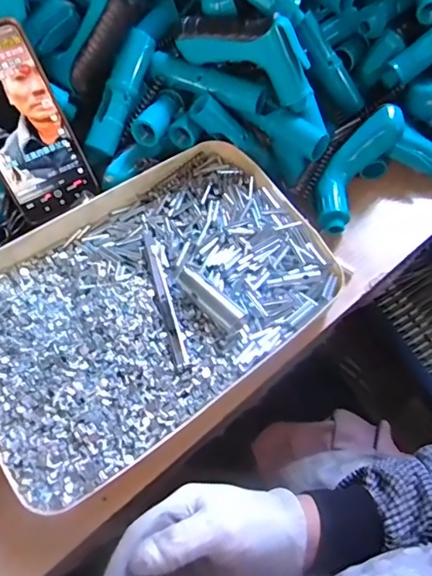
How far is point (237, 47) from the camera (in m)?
0.46
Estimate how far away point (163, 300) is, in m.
0.43
